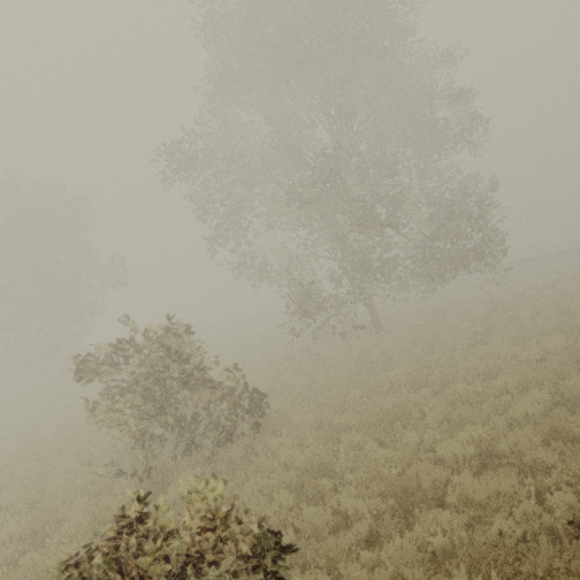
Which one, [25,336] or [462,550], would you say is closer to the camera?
[462,550]

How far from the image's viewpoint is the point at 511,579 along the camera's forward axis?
5512 millimetres

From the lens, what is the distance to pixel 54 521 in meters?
10.7

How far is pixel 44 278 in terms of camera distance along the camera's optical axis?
1226 inches

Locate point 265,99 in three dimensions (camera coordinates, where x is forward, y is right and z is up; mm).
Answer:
(23189, -986, 8683)

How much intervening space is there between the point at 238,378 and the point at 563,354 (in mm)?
8056

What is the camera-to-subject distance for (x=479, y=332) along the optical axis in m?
16.3

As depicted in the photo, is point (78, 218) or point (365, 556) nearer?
point (365, 556)

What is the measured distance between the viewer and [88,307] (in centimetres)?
3476

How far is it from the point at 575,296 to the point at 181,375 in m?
16.9

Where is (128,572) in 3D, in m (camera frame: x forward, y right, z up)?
(4.93, -1.30, -2.37)

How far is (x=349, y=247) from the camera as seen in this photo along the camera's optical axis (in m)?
19.1

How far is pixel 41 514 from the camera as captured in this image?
11.6 m

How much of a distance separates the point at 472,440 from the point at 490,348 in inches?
254

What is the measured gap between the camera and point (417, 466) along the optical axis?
26.9 ft

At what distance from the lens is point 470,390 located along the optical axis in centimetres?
1184

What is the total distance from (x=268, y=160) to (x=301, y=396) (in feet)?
41.3

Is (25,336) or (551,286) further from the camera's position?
(25,336)

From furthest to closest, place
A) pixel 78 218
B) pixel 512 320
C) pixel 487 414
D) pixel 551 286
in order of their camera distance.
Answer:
pixel 78 218
pixel 551 286
pixel 512 320
pixel 487 414

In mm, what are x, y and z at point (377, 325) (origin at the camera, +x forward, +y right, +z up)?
(23860, 4171, -1598)

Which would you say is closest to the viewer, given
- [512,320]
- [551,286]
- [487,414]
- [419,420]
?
[487,414]

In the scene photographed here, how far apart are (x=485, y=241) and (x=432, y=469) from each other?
13813mm

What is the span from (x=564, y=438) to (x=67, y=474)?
12.2 meters
